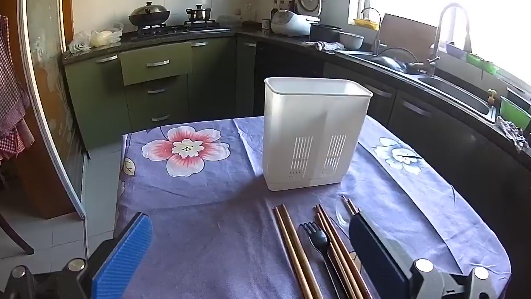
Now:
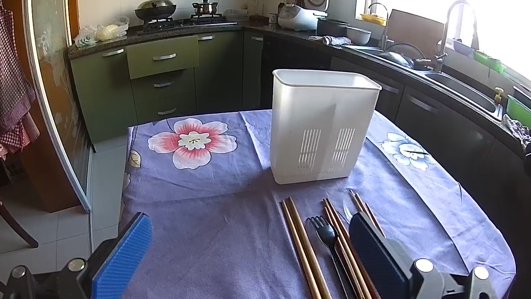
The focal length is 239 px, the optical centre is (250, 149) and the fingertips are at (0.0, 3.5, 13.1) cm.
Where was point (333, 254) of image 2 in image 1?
[325, 259]
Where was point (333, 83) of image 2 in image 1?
[324, 91]
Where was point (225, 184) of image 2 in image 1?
[218, 191]
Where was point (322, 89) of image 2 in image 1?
[313, 97]
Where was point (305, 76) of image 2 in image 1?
[297, 84]
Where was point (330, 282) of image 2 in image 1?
[323, 287]
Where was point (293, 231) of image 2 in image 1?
[286, 237]
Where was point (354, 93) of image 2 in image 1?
[345, 100]
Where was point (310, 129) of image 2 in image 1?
[302, 136]
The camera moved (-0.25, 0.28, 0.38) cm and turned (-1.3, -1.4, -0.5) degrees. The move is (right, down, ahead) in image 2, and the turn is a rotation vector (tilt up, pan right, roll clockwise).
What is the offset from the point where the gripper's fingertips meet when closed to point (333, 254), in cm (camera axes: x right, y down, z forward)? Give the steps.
Same point in image 1: (325, 259)
Lens distortion: too large to triangulate
Depth by eye ≈ 24.9 cm
Right of the camera ≈ 9.8 cm
Down from the camera ≈ 12.4 cm
From the fingertips = (right, down, depth) - fingertips = (9.8, 12.4, 24.9) - (0.0, 3.5, 13.1) = (9.8, 8.9, 11.8) cm
Would the fingertips close on that exact spot? no
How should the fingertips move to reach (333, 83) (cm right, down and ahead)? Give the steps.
Same point in image 1: (324, 91)
Lens distortion: small
With the camera's turn undone = (324, 91) rotated by (1.3, 1.4, 0.5) degrees = (331, 85)
Disparity in x = 331 - 333 = -2 px, too small to triangulate
Depth by eye ≈ 31.9 cm
Right of the camera ≈ 12.0 cm
Down from the camera ≈ -9.4 cm
From the fingertips = (right, down, depth) - fingertips = (12.0, -9.4, 31.9) - (0.0, 3.5, 13.1) = (12.0, -12.9, 18.8) cm
Would the fingertips close on that exact spot? no
